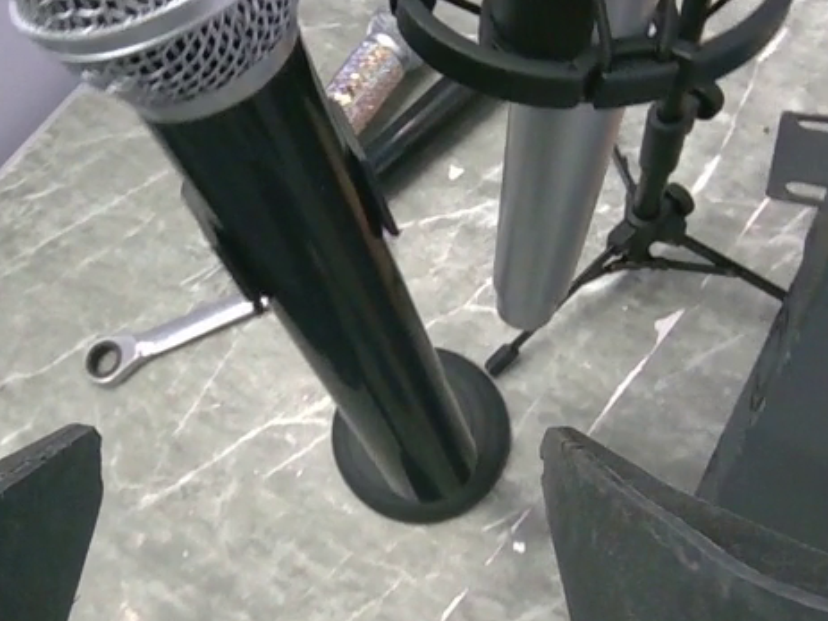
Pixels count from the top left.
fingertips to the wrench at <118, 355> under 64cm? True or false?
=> true
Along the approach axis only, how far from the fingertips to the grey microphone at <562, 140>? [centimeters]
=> 10.7cm
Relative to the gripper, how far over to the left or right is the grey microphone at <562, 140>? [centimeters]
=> right 6.8cm
